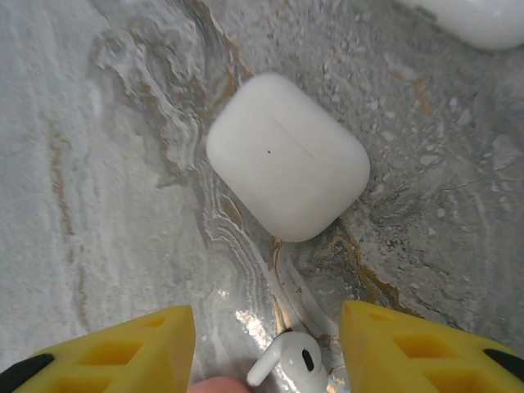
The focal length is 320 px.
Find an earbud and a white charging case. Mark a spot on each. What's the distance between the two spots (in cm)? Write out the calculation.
Earbud: at (295, 350), depth ~ 11.0 cm
White charging case: at (295, 168), depth ~ 10.7 cm
Difference across the image ~ 6.3 cm
Depth difference = 11.0 - 10.7 = 0.3 cm
Total distance = sqrt(difference across the image**2 + depth difference**2) = sqrt(6.3**2 + 0.3**2) = 6.3 cm
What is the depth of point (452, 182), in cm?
10.4
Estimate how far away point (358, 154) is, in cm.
10.3
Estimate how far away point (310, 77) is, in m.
0.126
